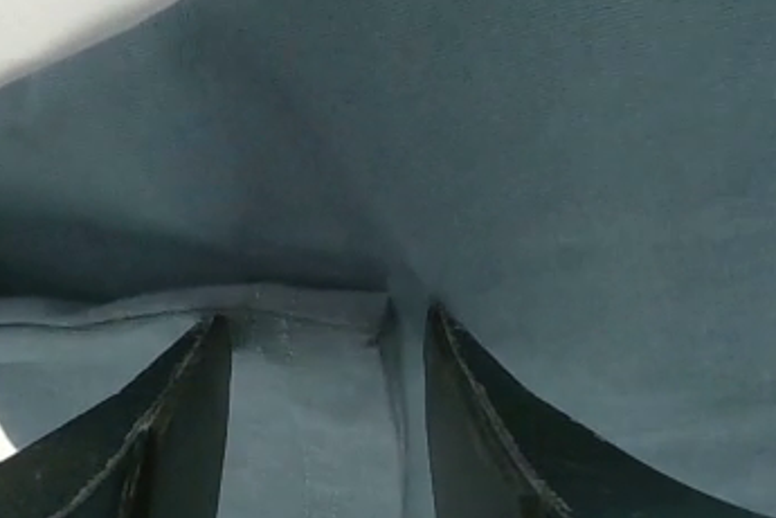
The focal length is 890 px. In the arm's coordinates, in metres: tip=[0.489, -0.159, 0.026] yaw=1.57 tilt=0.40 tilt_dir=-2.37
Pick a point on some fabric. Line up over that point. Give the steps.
Fabric: pixel (662, 86)
Spot straight below the gripper: (322, 334)
Gap right in the image ≈ 0.046 m
Gap up in the image ≈ 0.048 m
Image right, in the arm's axes = (cos(yaw), sin(yaw)) = (cos(1.57), sin(1.57)) = (0.001, 1.000)
Image up, in the arm's axes = (-sin(yaw), cos(yaw)) = (-1.000, 0.001)
Move = gap right × image right + gap up × image up = 0.046 × (0.001, 1.000) + 0.048 × (-1.000, 0.001) = (-0.048, 0.046) m
New position = tip + move = (0.489, -0.159) + (-0.048, 0.046) = (0.441, -0.113) m
Length of the move = √((-0.048)² + 0.046²) = 0.066 m
Lined up already (within 0.02 m)? 0.066 ≥ 0.02, so no
